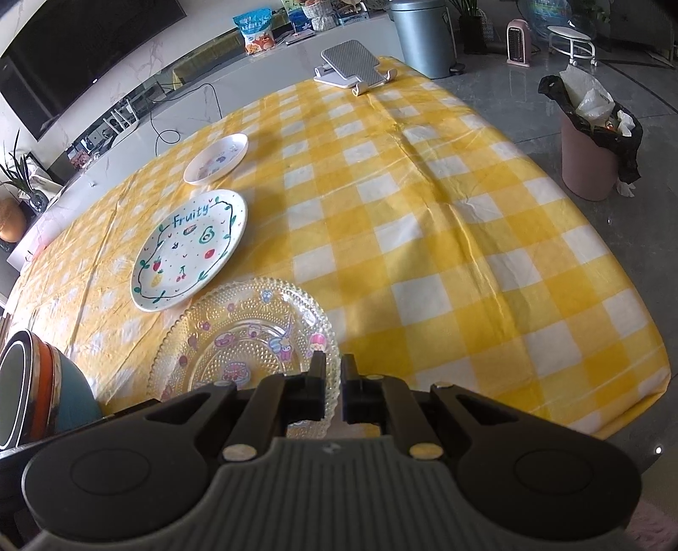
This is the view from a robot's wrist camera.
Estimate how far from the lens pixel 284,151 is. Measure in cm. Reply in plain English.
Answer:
Pixel 284,151 has a depth from the camera of 32.7 cm.
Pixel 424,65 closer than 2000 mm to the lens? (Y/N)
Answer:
Y
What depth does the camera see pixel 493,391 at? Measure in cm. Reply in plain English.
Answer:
Pixel 493,391 sits 14.0 cm from the camera.
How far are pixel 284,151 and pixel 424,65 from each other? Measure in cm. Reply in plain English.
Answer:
The vector from pixel 284,151 to pixel 424,65 has a length of 120.3 cm.
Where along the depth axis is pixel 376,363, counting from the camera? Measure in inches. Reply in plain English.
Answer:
From the lens, pixel 376,363 is about 6.6 in away.
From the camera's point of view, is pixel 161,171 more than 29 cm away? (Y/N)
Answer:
Y
